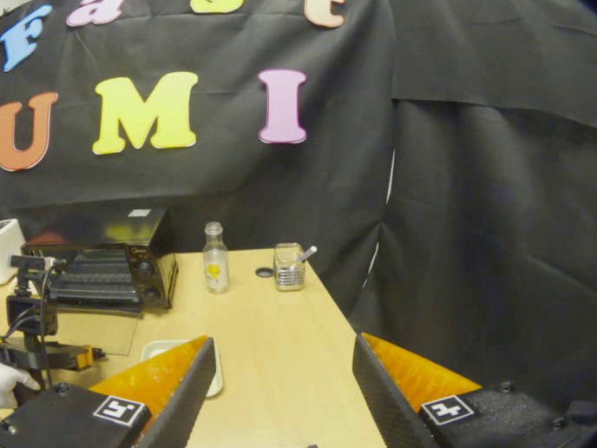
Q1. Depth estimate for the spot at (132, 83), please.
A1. 67.0 cm

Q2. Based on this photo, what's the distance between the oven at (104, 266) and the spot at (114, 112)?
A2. 55.6 cm

